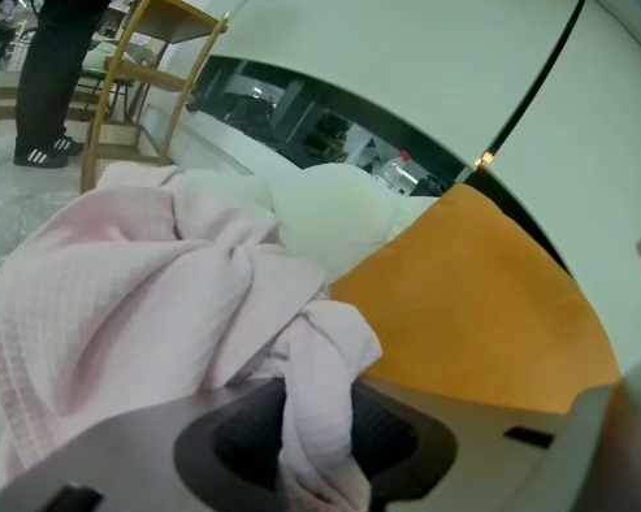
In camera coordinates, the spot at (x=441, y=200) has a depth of 0.266 metres.
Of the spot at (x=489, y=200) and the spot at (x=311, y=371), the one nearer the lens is the spot at (x=311, y=371).
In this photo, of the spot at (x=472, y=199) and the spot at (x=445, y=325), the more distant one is the spot at (x=472, y=199).
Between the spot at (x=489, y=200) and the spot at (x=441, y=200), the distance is 0.085 metres.
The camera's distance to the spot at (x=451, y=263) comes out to 0.203 metres.
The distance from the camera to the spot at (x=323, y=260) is 0.271 metres.
